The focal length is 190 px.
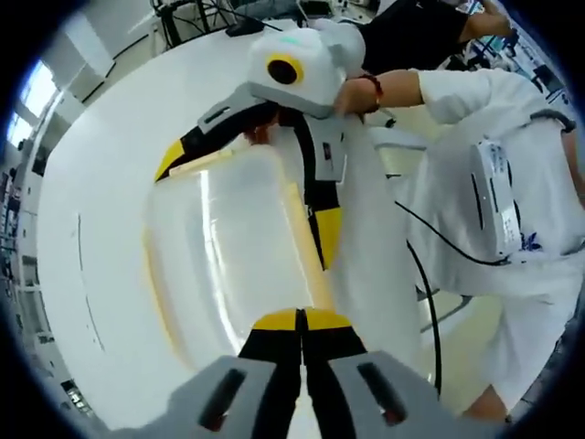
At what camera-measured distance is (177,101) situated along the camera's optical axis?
0.25m

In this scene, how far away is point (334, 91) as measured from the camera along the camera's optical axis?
0.12 metres

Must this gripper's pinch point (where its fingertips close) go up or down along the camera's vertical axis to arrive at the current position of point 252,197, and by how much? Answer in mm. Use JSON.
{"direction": "up", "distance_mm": 75}

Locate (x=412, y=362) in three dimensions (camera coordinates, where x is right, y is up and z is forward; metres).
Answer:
(0.168, -0.210, 0.183)

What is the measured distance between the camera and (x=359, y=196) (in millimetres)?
224

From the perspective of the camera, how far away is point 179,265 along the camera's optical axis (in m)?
0.20

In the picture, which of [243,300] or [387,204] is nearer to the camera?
[243,300]

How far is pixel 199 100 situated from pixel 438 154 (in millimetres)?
432

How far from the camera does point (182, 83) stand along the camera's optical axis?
257 millimetres

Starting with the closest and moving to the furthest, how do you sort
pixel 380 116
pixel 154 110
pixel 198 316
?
pixel 198 316 < pixel 154 110 < pixel 380 116

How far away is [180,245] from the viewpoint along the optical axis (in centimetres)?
20.5

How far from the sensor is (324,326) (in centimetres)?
8.3

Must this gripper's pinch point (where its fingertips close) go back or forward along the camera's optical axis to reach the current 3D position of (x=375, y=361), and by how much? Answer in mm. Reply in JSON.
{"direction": "back", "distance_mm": 74}

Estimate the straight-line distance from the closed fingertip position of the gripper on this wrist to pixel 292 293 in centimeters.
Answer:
8.2

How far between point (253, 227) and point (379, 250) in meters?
0.15

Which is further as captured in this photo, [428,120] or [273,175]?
[428,120]

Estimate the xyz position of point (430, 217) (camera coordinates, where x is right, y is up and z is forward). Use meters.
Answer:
(0.267, 0.003, 0.321)

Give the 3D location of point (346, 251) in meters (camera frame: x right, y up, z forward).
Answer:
(0.056, -0.037, 0.211)

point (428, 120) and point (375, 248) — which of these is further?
point (428, 120)

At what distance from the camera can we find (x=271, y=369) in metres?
0.05

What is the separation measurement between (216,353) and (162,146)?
11.90 inches

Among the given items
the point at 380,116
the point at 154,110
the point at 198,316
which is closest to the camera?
the point at 198,316

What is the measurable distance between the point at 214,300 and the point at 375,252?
0.644ft

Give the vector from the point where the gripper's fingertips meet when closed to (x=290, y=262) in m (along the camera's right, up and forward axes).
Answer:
(-0.005, 0.003, 0.082)

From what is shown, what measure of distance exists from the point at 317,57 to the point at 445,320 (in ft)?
1.97

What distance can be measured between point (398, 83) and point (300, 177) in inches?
9.57

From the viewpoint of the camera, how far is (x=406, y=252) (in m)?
0.21
